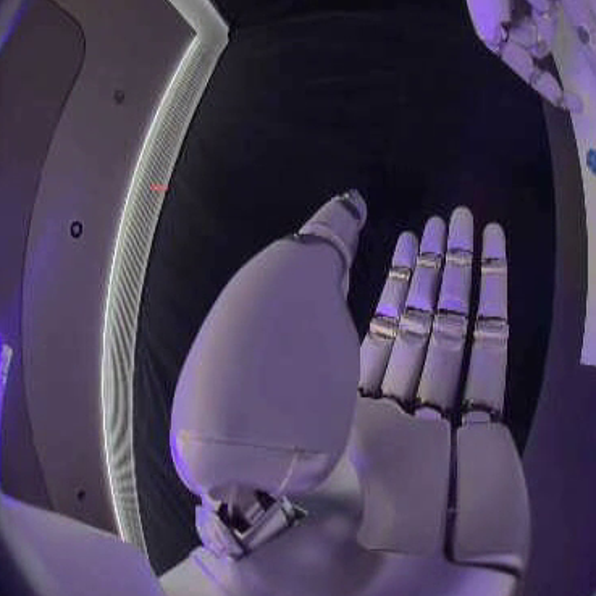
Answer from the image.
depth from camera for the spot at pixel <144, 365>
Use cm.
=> It's 93.8 cm away.
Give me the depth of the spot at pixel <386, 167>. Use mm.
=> 542 mm from the camera.
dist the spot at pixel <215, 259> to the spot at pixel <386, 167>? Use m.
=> About 0.617 m, straight-line.
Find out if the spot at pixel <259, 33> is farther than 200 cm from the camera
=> no
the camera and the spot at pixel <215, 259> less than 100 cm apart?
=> yes
